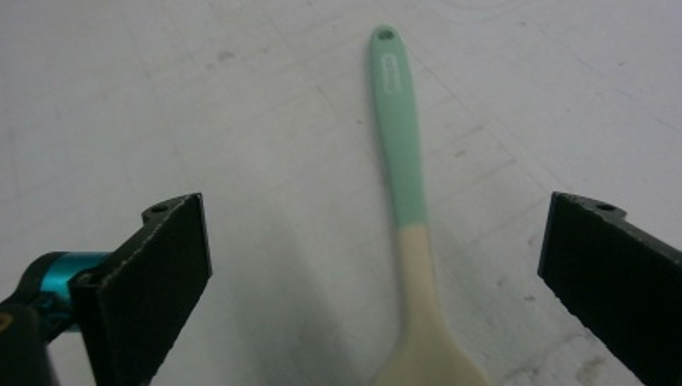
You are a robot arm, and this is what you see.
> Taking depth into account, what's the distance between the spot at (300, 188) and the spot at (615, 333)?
about 10.8 cm
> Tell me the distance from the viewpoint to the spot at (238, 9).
about 20.7 cm
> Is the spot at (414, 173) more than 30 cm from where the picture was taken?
no
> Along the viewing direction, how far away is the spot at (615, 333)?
about 7.2 cm
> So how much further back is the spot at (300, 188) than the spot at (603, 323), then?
about 7.6 cm
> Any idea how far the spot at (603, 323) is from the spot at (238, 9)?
about 21.4 cm
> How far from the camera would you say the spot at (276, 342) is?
about 12.2 cm
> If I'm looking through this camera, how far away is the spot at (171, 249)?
about 7.4 cm
